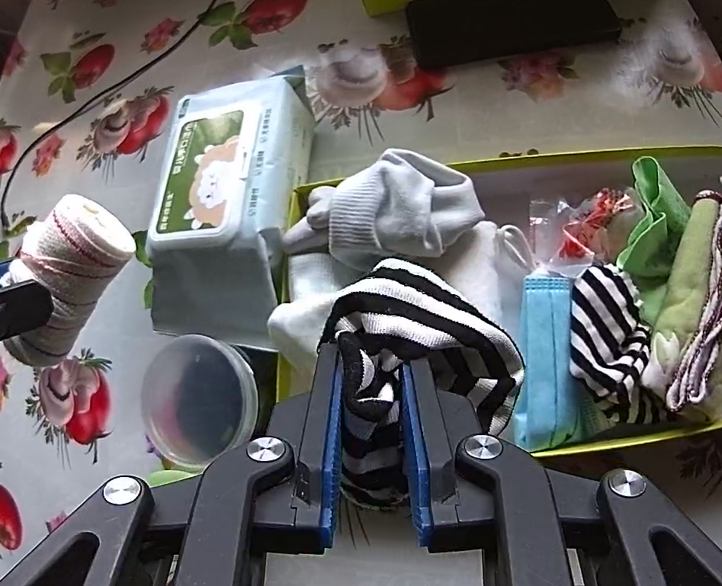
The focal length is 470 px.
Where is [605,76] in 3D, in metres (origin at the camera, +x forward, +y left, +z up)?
(0.273, -0.174, 0.148)

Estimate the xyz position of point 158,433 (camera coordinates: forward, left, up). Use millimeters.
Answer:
(232, 110, -79)

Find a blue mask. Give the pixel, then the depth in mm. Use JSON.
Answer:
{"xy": [547, 351], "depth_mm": 208}

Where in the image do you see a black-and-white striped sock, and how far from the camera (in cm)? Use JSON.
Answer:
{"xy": [414, 328], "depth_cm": 12.2}

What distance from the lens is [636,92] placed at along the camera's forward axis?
0.26 m

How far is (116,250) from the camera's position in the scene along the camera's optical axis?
0.547 ft

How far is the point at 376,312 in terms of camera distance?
0.13 metres

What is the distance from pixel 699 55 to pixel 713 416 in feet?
0.86

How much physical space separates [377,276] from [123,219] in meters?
0.30

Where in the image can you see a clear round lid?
[200,397]

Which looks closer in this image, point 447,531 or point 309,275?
point 447,531

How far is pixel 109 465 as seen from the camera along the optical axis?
30.1 cm

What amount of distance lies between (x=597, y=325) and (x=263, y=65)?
327 mm

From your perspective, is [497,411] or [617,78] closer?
[497,411]

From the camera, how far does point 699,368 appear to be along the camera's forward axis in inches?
6.77

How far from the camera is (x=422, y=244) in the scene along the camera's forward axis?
226 mm

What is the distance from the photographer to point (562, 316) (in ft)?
0.69

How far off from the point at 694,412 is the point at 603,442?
48 millimetres

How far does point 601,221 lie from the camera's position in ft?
0.72

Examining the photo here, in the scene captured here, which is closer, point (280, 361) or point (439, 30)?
point (280, 361)
